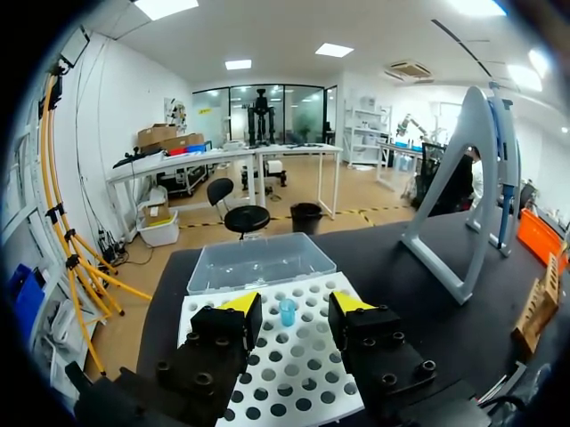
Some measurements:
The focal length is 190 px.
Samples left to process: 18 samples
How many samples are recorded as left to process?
18 samples
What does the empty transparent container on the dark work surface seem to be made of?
Clear plastic
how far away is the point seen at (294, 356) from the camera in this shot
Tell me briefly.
The depth of the point seen at (294, 356) is 0.09 meters.
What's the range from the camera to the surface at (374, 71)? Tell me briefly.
The surface at (374, 71) is at a depth of 3.13 meters.
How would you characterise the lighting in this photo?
Bright, from overhead ceiling lights
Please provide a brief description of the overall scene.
The photo shows a bright laboratory or workshop viewed through a wide-angle lens, with a dark work surface in the foreground holding a white perforated rack and a clear plastic container. Two dark gripper fingers with yellow parts reach in from the bottom of the view. White tables, a black stool, a yellow tripod-like stand and glass partitions appear in the background.
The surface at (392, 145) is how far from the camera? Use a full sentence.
The image puts the surface at (392, 145) at a depth of 2.86 meters.
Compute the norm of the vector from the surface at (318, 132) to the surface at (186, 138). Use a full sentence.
Measured in 3D, the distance from the surface at (318, 132) to the surface at (186, 138) is 4.21 meters.
